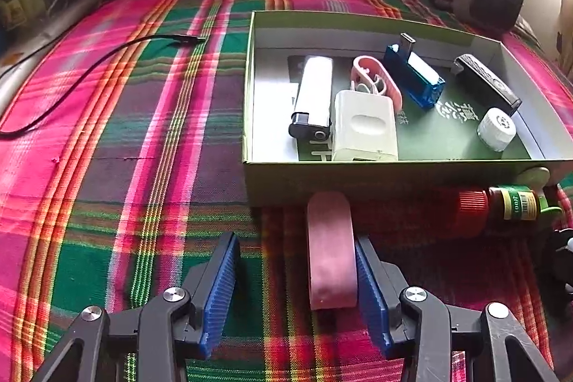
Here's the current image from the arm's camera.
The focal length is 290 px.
required jaw opening for the pink eraser: 2 cm
camera range to the green box: 12 cm
depth at the pink eraser: 11 cm
dist the green box at (x=385, y=174) to the pink eraser at (x=332, y=254): 4 cm
